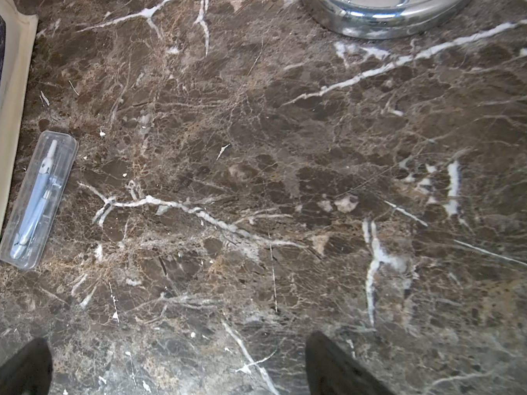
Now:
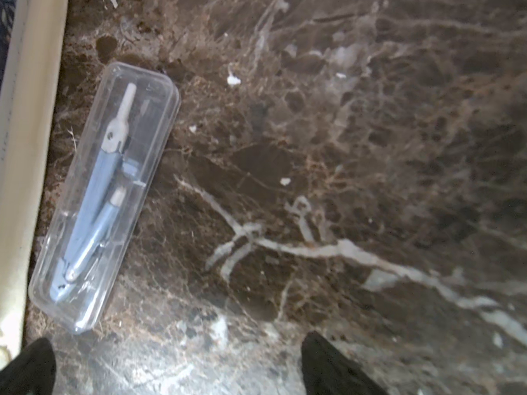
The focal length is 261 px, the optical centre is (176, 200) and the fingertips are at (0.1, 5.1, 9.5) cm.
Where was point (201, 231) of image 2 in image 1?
[89, 205]
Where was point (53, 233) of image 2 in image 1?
[13, 221]
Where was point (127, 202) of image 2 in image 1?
[52, 197]
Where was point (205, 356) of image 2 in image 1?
[92, 267]
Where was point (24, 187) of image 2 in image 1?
out of view
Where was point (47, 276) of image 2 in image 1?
[8, 246]
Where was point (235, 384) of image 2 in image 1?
[106, 276]
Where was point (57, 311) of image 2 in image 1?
[15, 263]
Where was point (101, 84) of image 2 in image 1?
[38, 142]
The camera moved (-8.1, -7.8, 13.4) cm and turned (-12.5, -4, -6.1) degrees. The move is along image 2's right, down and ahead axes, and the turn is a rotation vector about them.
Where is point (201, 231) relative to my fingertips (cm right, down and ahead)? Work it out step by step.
Match in image 1: (89, 205)
Lens distortion: small
With the camera's turn undone = (89, 205) rotated by (12.5, 4, 6.1) degrees = (110, 139)
Disparity in y = 139 − 231 = -92 px
Pixels from centre = 139 − 200 = -61 px
Depth = (focal length × move down − pixels from centre × move ahead) ÷ disparity = (261 × (-7.8) − (-61) × 13.4) ÷ (-92) = (-2035.8 − (-817.4)) ÷ (-92) = -1218.4 ÷ (-92) = 13.2 cm
Right of the camera = (x − centre x) × depth ÷ focal length = (201 − 176) × 13.2 ÷ 261 = 1.3 cm
Down from the camera = (y − centre y) × depth ÷ focal length = (231 − 200) × 13.2 ÷ 261 = 1.6 cm
Offset = (right, down, depth) − fingertips = (1.3, 1.6, 13.2) − (0.1, 5.1, 9.5) = (1.2, -3.5, 3.7) cm
Between the fingers? no
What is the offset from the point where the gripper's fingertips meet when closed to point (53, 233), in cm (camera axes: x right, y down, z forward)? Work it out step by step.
Match in image 1: (13, 221)
Lens distortion: small
With the camera's turn undone = (13, 221) rotated by (12.5, 4, 6.1) degrees = (37, 148)
Disparity in y = 148 − 233 = -85 px
Pixels from centre = 148 − 200 = -52 px
Depth = (focal length × move down − pixels from centre × move ahead) ÷ disparity = (261 × (-7.8) − (-52) × 13.4) ÷ (-85) = (-2035.8 − (-696.8)) ÷ (-85) = -1339 ÷ (-85) = 15.8 cm
Right of the camera = (x − centre x) × depth ÷ focal length = (53 − 176) × 15.8 ÷ 261 = -7.4 cm
Down from the camera = (y − centre y) × depth ÷ focal length = (233 − 200) × 15.8 ÷ 261 = 2.0 cm
Offset = (right, down, depth) − fingertips = (-7.4, 2.0, 15.8) − (0.1, 5.1, 9.5) = (-7.5, -3.1, 6.3) cm
Between the fingers? no
